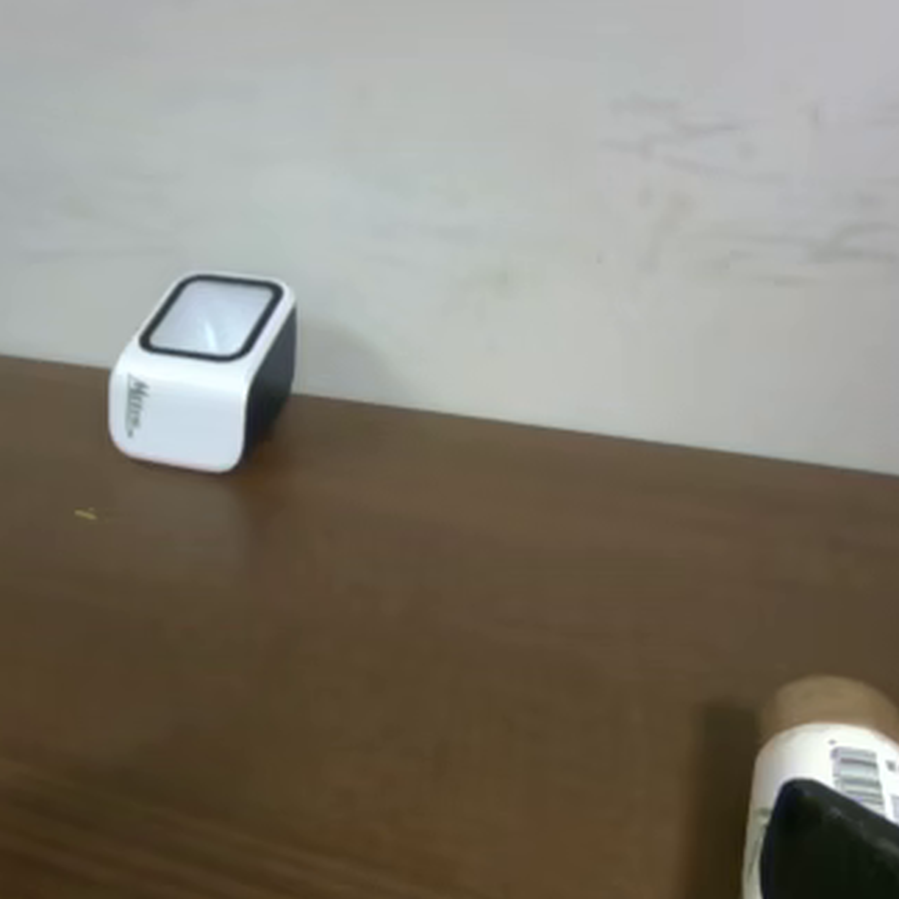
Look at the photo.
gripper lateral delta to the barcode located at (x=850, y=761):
Right by 164 mm
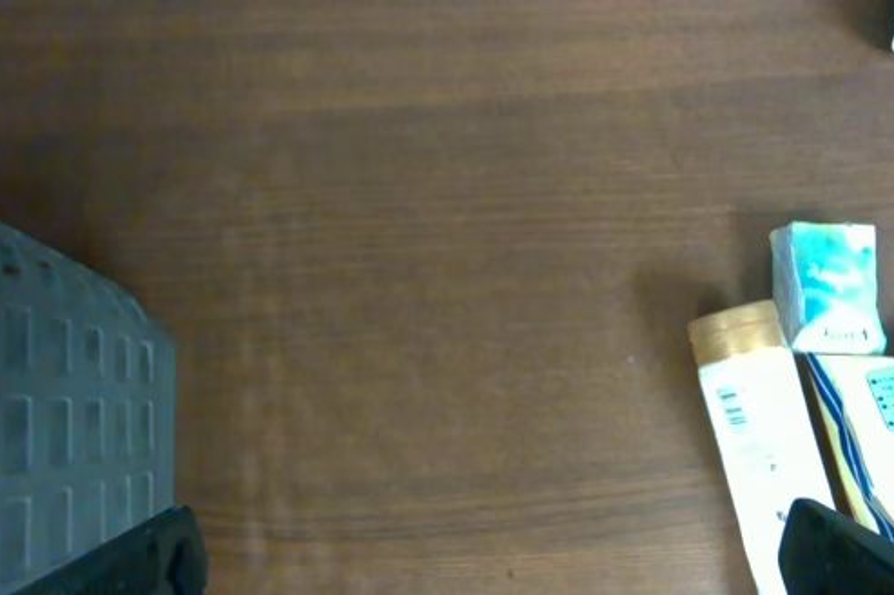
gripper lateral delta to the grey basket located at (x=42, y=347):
Left by 178 mm
